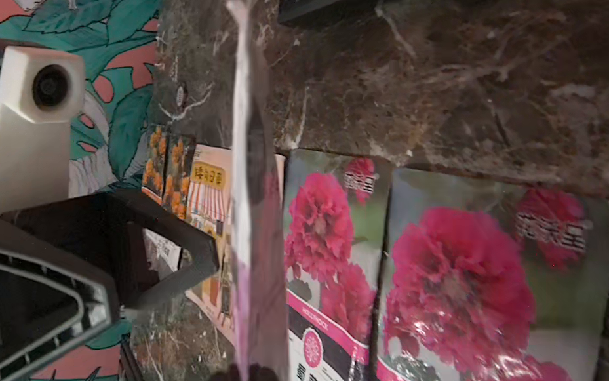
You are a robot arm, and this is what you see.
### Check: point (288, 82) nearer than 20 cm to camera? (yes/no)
no

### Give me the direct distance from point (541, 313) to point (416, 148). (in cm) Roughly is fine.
That's roughly 10 cm.

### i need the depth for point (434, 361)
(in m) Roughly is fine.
Approximately 0.25 m.

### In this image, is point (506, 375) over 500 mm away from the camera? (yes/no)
no

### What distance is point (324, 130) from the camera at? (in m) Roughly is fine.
That's 0.33 m.

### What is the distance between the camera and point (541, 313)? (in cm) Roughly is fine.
20 cm from the camera.

